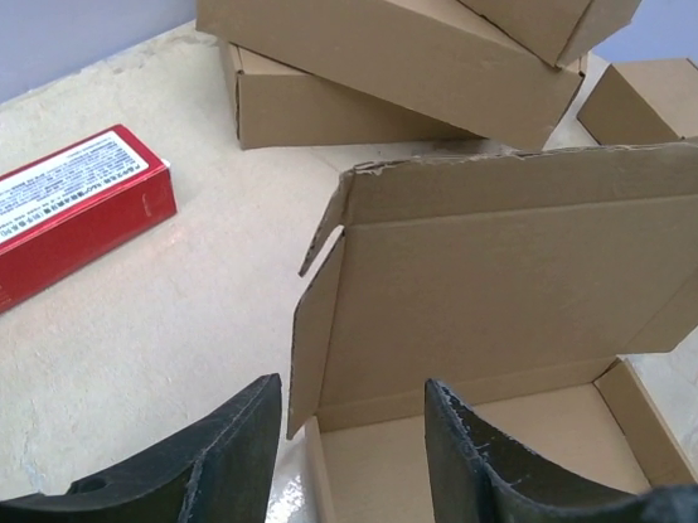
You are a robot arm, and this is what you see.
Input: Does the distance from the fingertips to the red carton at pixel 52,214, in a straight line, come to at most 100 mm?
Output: no
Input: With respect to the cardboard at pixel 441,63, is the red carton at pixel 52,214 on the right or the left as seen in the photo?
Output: left
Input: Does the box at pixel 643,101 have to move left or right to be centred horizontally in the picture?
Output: left
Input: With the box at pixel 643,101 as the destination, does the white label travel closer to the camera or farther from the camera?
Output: farther
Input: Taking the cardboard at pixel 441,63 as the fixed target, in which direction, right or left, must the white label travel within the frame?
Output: right
